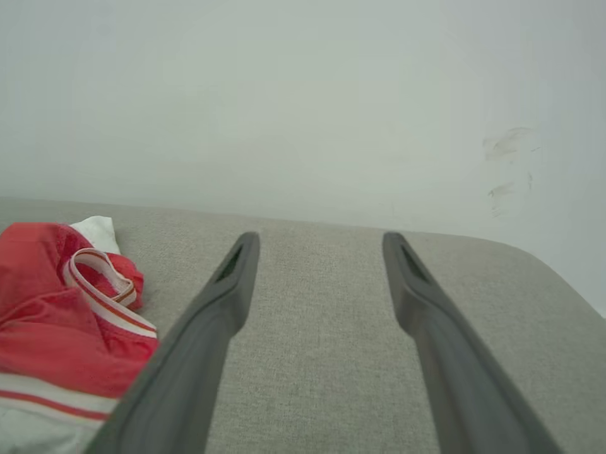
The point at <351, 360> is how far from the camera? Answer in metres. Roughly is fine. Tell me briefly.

0.24 m from the camera.

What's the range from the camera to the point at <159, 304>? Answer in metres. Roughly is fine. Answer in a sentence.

The camera is 0.28 m from the point at <159, 304>.

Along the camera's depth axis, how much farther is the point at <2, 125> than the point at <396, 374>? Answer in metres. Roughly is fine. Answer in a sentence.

It's 0.38 m deeper.

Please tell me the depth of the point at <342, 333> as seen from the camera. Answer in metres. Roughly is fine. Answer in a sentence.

It's roughly 0.26 m from the lens.

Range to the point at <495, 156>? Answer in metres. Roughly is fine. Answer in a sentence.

The point at <495, 156> sits about 0.56 m away.

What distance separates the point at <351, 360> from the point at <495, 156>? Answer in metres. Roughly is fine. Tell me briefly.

Just about 0.51 m.

